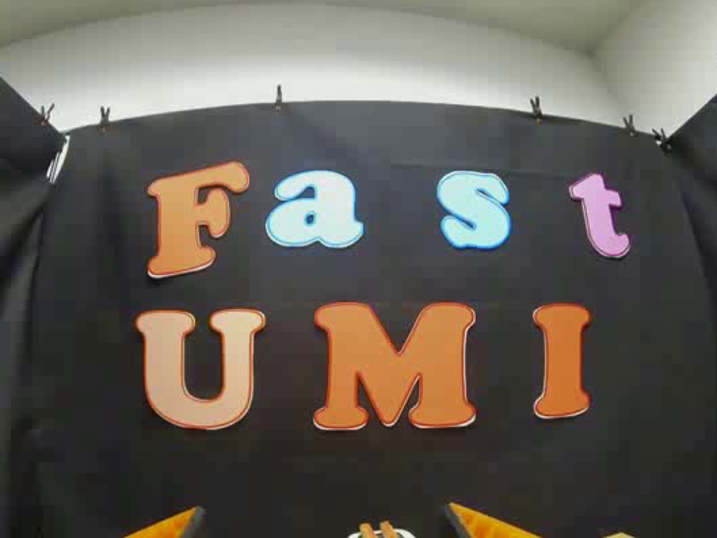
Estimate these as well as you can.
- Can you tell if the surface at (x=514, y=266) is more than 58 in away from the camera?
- nope
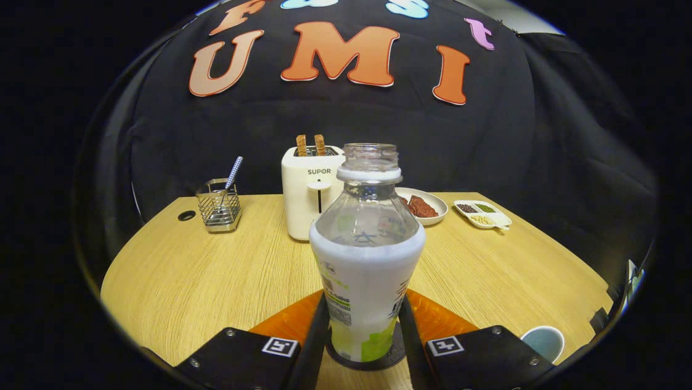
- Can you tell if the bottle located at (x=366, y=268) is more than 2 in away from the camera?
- yep
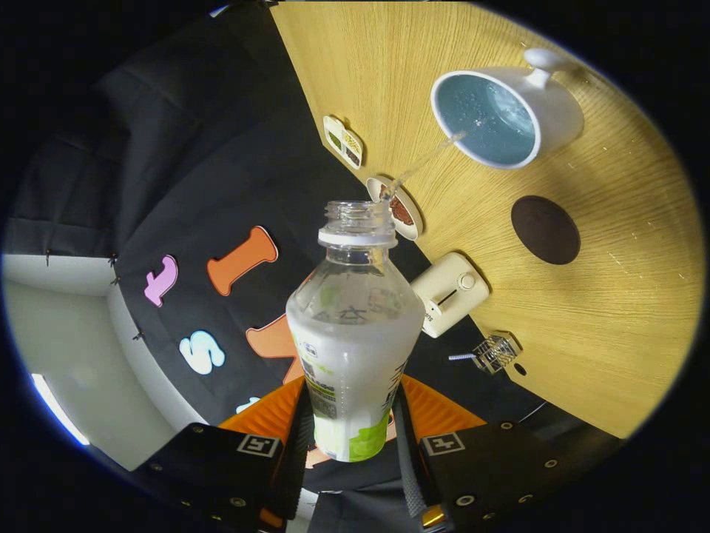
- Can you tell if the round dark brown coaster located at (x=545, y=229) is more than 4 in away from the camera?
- yep
